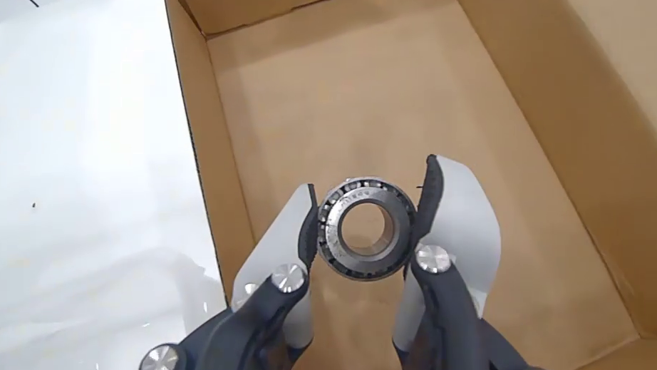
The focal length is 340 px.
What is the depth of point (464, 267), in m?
0.089
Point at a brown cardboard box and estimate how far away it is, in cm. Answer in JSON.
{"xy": [365, 36], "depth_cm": 25.5}
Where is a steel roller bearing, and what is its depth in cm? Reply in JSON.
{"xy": [387, 255], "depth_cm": 11.7}
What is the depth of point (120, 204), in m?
0.235
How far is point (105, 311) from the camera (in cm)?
21.2
